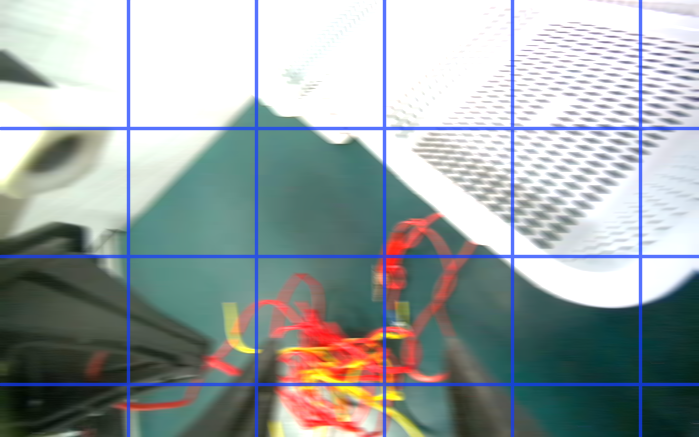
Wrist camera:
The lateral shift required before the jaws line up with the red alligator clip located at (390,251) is 35 millimeters to the right.
